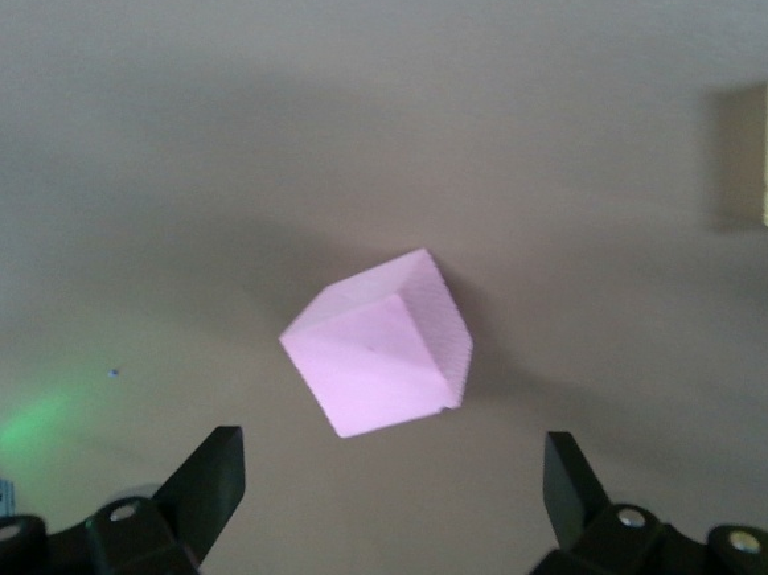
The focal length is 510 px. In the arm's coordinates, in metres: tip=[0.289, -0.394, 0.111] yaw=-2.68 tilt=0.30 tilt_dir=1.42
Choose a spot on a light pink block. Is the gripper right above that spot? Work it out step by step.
Light pink block: at (380, 346)
Going straight down, the gripper lands at: (428, 359)
Error right in the picture ≈ -0.021 m
Error up in the picture ≈ 0.005 m
Picture right, in the arm's axes = (cos(yaw), sin(yaw)) = (cos(-2.68), sin(-2.68)) = (-0.895, -0.445)
Picture up, in the arm's axes = (-sin(yaw), cos(yaw)) = (0.445, -0.895)
Move = error right × picture right + error up × picture up = -0.021 × (-0.895, -0.445) + 0.005 × (0.445, -0.895) = (0.021, 0.005) m
Goal = tip + move = (0.289, -0.394) + (0.021, 0.005) = (0.310, -0.389) m
Length of the move = √(0.021² + 0.005²) = 0.022 m
Lined up (within 0.02 m)? 0.022 ≥ 0.02, so no
